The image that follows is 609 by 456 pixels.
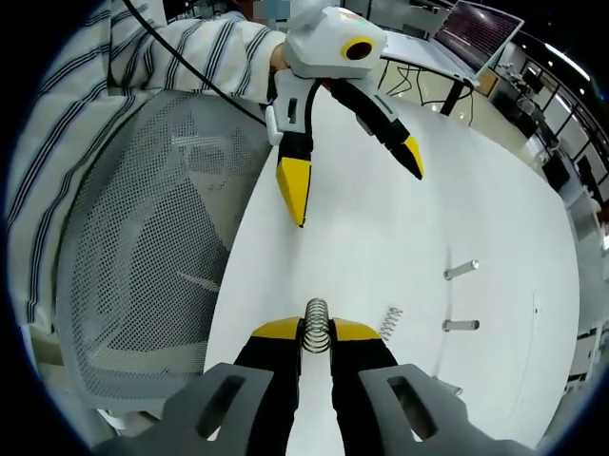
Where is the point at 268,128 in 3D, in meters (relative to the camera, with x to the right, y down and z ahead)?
(-0.033, -0.078, 0.135)

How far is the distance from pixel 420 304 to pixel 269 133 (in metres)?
0.244

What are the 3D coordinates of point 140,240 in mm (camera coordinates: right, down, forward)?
(-183, 9, 156)

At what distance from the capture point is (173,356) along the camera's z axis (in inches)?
6.64

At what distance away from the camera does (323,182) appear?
0.275 m

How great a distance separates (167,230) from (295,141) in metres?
0.176

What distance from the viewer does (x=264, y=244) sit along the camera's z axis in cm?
23.8

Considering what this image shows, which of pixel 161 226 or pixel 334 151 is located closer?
pixel 161 226

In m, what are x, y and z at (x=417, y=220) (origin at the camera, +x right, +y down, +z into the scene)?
(0.147, -0.016, 0.257)

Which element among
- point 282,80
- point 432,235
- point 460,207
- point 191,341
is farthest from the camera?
point 460,207

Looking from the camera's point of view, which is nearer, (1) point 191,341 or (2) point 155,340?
(2) point 155,340

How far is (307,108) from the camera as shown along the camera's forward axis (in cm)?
14.0

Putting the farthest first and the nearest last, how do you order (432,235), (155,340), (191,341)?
(432,235) > (191,341) > (155,340)

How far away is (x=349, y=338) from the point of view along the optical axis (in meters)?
0.083

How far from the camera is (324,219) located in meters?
0.253

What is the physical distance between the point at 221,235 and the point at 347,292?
0.185 m

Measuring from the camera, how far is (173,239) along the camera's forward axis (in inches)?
7.76

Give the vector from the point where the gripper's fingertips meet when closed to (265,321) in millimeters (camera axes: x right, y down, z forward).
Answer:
(-55, 37, 77)

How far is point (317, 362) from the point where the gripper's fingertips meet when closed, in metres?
0.100

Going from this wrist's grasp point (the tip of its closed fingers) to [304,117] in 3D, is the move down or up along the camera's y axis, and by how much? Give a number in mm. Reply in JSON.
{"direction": "up", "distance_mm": 149}

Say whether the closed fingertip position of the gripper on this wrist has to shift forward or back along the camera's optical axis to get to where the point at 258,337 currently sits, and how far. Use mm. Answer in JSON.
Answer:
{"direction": "back", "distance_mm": 43}

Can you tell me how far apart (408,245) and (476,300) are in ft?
0.477

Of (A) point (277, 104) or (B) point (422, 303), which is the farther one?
(B) point (422, 303)

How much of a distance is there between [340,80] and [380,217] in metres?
0.176

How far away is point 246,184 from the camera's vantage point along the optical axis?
297mm

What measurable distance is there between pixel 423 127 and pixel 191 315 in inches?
21.30

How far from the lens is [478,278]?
0.223 m
